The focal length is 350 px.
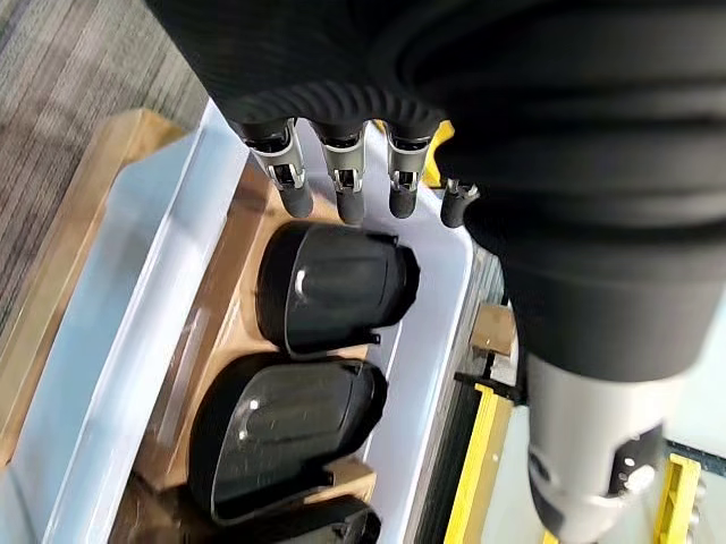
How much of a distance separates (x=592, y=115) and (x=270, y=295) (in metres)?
0.343

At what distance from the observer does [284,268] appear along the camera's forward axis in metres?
0.354

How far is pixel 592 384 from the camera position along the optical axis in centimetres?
6.4

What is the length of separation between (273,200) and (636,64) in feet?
1.177

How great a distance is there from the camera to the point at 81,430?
22.6 cm

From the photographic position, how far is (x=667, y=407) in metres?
0.065

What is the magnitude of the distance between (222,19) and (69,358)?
483 millimetres

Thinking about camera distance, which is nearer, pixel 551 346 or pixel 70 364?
pixel 551 346

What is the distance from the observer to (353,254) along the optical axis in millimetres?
480

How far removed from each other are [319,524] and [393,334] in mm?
280

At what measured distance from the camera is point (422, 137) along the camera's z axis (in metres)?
0.129

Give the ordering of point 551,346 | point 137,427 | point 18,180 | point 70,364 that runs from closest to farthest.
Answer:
point 551,346 < point 137,427 < point 70,364 < point 18,180

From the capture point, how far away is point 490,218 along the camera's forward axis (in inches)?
2.53

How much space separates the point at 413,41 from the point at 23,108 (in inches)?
32.22

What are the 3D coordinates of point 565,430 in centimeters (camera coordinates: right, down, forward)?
(3.9, 2.8, 7.2)

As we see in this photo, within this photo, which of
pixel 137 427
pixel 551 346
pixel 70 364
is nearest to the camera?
pixel 551 346

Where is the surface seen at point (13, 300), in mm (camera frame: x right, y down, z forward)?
(-598, 14, 590)

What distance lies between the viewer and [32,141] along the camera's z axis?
1.924 feet

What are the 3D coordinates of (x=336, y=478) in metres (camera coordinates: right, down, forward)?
(-0.048, 0.260, 0.496)

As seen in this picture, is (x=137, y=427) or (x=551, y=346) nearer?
(x=551, y=346)

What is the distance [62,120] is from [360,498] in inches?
31.27

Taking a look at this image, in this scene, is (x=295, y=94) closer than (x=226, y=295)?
Yes

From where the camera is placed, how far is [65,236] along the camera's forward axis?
1.723 feet
